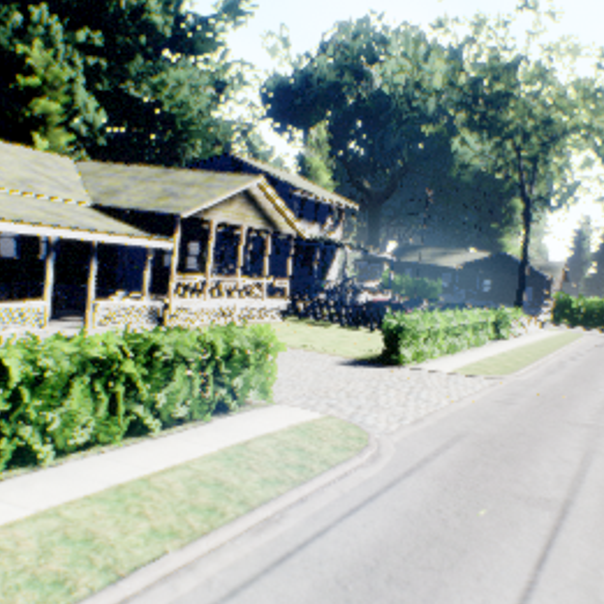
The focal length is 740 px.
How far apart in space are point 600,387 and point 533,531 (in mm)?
18607

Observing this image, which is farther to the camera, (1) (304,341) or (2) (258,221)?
(2) (258,221)

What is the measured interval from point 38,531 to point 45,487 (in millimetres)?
1553

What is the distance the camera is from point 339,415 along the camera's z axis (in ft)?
54.4

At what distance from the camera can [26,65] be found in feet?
181

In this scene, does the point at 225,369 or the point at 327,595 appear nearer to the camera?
the point at 327,595

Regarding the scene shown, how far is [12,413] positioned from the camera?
34.7 ft

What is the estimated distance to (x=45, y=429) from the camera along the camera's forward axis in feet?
35.9

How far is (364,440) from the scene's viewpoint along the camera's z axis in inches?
560

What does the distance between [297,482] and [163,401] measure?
3.21 m

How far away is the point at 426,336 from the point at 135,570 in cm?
2166

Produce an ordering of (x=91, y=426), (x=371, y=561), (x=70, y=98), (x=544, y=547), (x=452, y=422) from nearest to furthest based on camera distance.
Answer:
(x=371, y=561) → (x=544, y=547) → (x=91, y=426) → (x=452, y=422) → (x=70, y=98)

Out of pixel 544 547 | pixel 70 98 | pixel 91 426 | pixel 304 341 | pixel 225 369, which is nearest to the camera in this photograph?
pixel 544 547

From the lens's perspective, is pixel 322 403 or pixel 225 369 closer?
pixel 225 369

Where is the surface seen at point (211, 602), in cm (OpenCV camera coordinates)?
(-88, 302, 728)

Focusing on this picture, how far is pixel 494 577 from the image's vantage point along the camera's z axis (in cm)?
845

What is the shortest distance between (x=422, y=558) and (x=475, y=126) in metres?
50.2

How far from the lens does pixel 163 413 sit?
13363 millimetres

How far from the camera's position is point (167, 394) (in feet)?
44.0

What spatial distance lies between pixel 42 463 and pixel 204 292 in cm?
2194

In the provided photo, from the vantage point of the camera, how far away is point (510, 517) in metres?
10.7

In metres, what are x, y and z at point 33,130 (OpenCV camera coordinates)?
(-18.25, -11.53, 54.48)

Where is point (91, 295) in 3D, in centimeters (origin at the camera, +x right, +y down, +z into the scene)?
(-727, -10, 2704)
